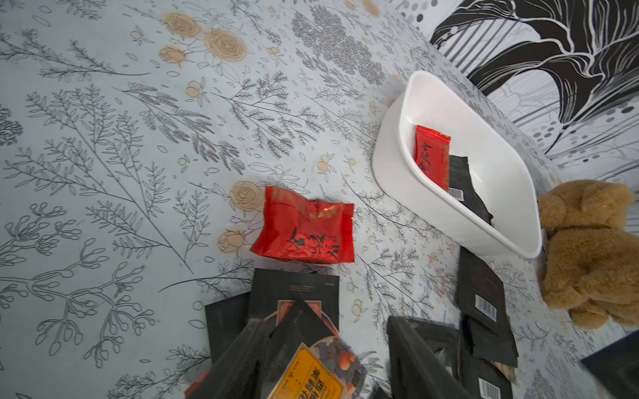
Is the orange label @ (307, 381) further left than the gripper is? Yep.
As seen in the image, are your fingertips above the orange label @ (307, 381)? Yep.
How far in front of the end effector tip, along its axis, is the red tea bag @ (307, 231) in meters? About 0.095 meters.
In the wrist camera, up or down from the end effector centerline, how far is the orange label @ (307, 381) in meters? Down 0.092 meters.
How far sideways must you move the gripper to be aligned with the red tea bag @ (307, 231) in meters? Left 0.013 meters.
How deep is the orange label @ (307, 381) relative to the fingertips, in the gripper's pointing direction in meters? About 0.026 meters.
